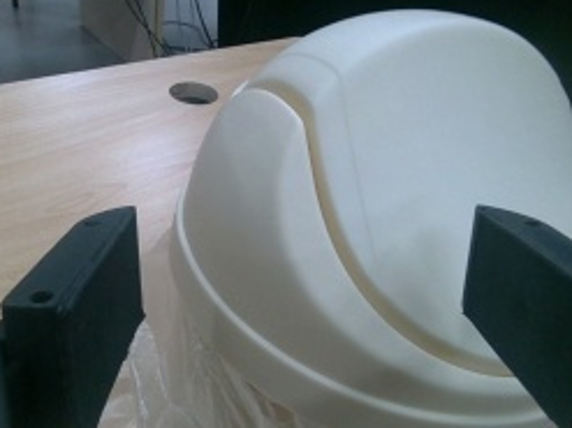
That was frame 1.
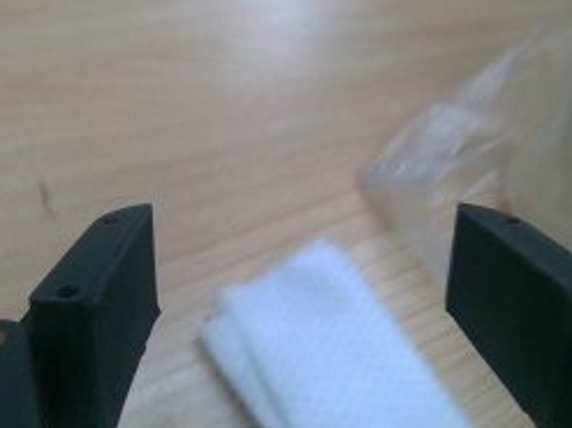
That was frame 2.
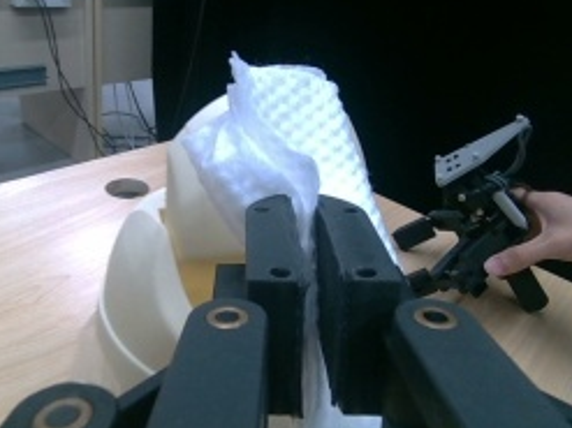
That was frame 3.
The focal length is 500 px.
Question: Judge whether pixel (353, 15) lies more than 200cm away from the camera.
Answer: Nope

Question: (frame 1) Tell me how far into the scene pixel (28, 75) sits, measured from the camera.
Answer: 163.7cm

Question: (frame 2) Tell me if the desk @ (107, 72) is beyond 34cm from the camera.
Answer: Nope

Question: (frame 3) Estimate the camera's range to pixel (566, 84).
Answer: 93.9cm

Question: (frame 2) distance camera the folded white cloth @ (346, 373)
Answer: 16.1cm

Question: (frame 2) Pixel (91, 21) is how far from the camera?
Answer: 24.3cm

